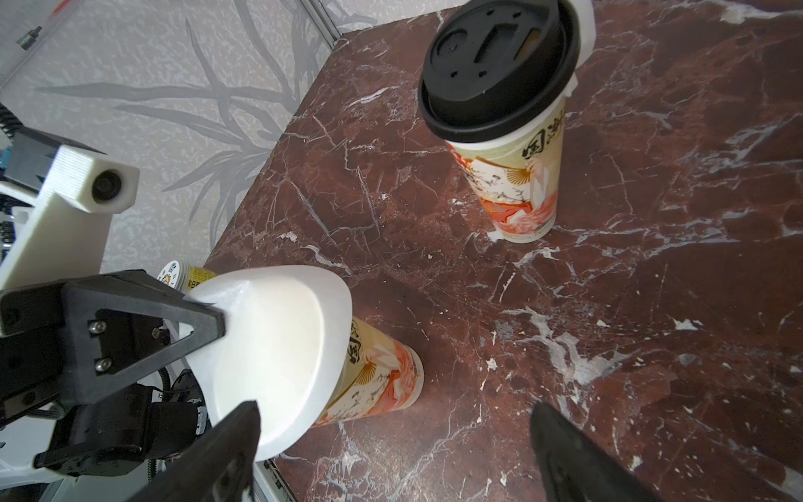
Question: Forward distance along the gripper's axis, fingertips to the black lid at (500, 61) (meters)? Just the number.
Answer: 0.109

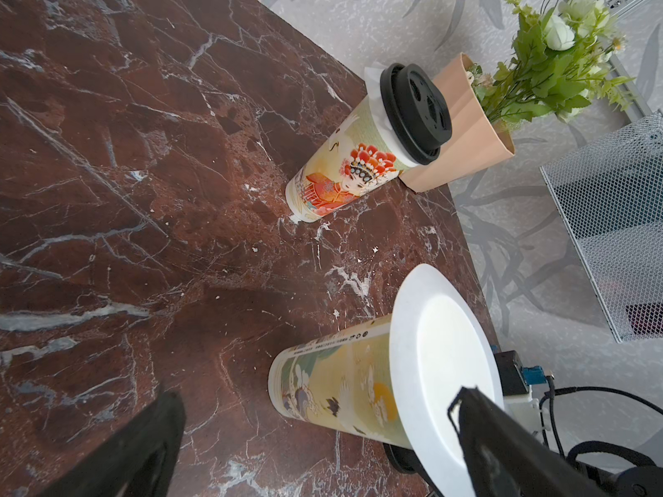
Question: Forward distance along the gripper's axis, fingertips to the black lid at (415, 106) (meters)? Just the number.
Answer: 0.188

